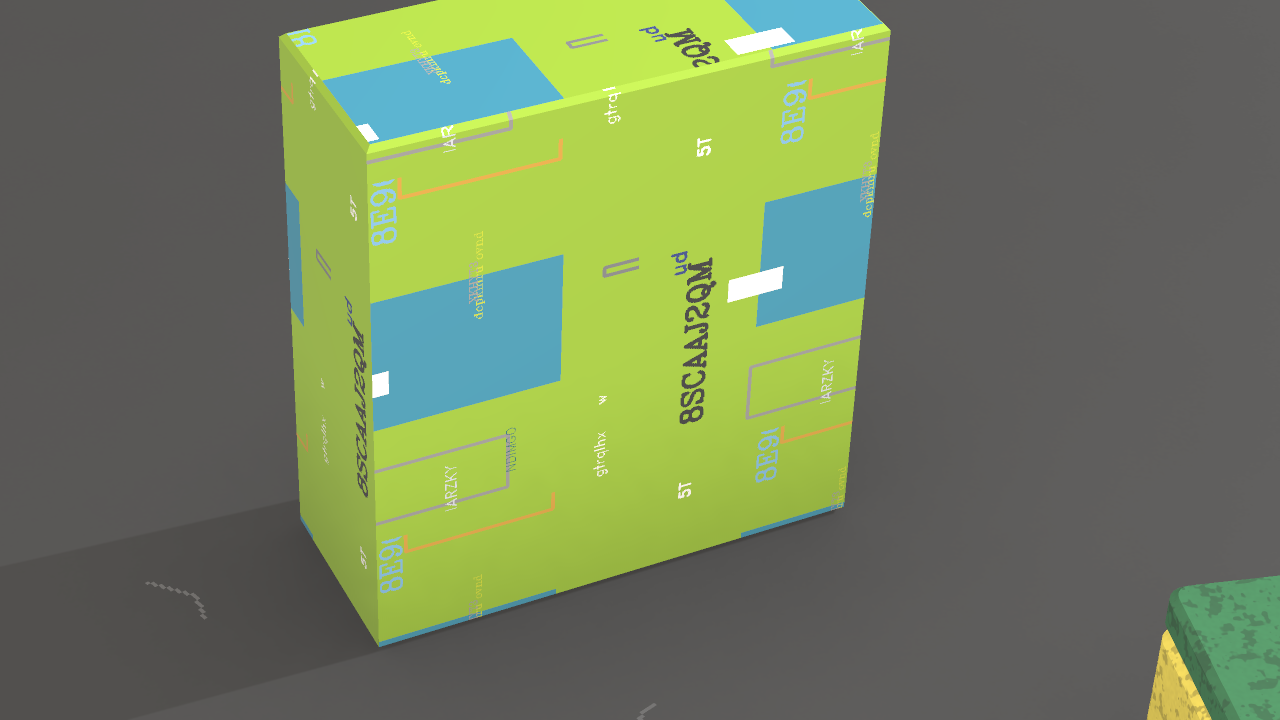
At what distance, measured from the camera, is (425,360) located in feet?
1.32

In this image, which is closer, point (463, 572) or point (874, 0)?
point (463, 572)

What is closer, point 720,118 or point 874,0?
point 720,118

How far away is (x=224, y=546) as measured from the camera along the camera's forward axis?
44.6cm

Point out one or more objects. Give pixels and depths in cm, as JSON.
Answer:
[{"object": "box", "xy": [571, 286], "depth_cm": 40.6}]

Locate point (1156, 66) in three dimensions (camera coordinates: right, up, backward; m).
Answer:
(0.097, 0.055, -0.562)

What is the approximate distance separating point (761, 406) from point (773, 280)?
0.074ft

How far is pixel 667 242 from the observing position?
0.41 meters

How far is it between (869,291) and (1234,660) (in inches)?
5.31

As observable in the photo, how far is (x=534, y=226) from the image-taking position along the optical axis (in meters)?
0.40

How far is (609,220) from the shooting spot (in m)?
0.40

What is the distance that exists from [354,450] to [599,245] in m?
0.04

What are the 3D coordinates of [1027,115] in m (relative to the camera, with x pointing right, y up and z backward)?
(0.071, 0.044, -0.547)

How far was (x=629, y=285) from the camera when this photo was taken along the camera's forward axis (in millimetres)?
410

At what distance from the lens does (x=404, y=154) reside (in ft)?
1.25

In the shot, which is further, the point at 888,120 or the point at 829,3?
the point at 888,120

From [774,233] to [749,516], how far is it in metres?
0.05

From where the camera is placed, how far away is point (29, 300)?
0.49 meters
